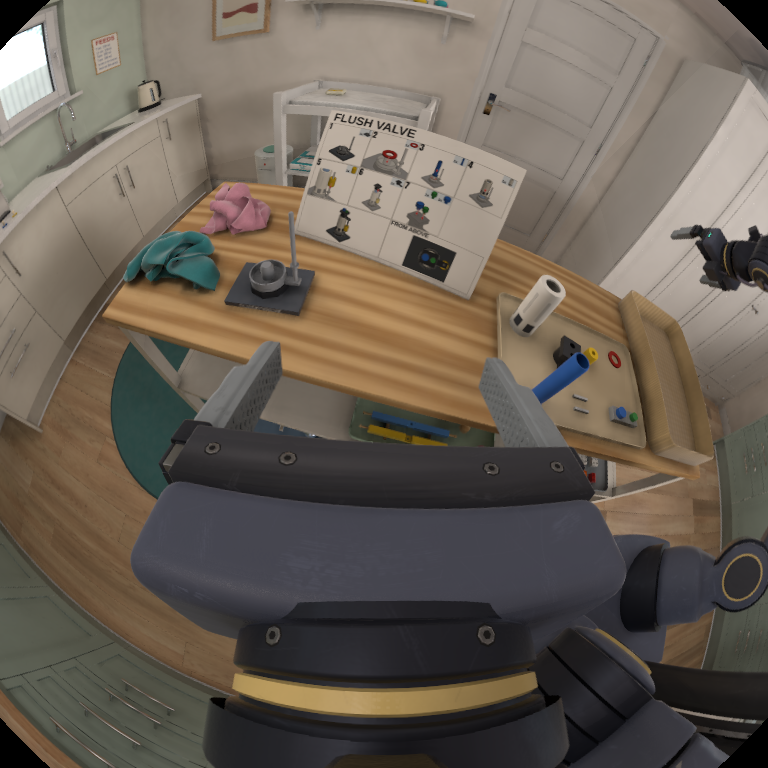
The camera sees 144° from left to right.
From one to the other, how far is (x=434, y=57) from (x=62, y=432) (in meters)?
2.833

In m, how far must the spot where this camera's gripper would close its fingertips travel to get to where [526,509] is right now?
0.115

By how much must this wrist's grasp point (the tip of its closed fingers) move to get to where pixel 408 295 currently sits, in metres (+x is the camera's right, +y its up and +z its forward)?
(0.049, 0.164, 0.422)

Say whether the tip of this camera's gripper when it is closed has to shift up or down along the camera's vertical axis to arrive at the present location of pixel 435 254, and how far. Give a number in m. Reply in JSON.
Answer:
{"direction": "up", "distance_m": 0.251}

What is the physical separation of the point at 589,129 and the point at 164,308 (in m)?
2.203

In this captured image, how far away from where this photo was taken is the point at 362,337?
0.524 metres

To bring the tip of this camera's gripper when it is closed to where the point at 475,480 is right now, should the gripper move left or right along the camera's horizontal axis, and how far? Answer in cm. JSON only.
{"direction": "right", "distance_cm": 2.2}

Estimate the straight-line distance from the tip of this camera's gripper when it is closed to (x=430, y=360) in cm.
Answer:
37.2

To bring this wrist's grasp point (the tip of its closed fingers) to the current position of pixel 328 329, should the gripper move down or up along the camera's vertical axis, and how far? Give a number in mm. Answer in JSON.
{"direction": "up", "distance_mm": 84}

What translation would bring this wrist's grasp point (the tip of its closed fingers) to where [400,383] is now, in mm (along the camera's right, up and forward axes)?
(27, -10, 333)

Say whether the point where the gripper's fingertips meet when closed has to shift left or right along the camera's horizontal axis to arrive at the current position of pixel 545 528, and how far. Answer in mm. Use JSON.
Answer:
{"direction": "right", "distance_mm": 36}

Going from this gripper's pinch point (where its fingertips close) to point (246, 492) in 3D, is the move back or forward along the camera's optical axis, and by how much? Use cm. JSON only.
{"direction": "back", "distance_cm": 10.2}

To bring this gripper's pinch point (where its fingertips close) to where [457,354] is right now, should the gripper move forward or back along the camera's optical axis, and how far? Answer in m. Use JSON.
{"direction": "forward", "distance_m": 0.377}

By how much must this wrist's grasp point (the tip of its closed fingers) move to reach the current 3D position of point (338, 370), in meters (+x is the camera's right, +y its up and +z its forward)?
(-0.073, 0.011, 0.326)

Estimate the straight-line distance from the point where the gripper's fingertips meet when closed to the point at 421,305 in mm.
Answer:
446

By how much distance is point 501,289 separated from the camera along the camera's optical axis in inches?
25.44

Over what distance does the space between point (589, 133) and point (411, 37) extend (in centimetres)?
115.2

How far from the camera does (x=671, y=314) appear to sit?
1371mm

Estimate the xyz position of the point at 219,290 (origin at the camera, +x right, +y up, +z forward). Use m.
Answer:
(-0.324, 0.184, 0.525)

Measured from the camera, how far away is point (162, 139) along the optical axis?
1.139 meters
